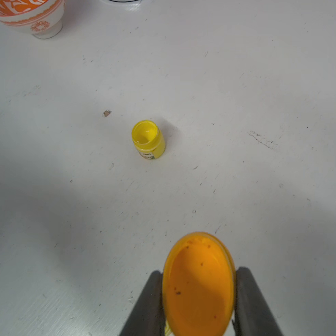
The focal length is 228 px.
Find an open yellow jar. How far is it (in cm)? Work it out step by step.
Location: (148, 139)
Edges: (139, 121), (157, 158)
Size in the image = sqrt((157 - 139)**2 + (158 - 121)**2) = 41 px
Actual size ~ 4.4 cm
Depth = focal length * actual size / size in the image = 228 * 4.4 / 41 = 24.5 cm
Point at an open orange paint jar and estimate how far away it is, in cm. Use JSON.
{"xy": [198, 292], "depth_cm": 8.4}
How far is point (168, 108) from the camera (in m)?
0.306
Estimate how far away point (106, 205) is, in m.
0.251
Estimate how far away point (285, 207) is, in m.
0.239
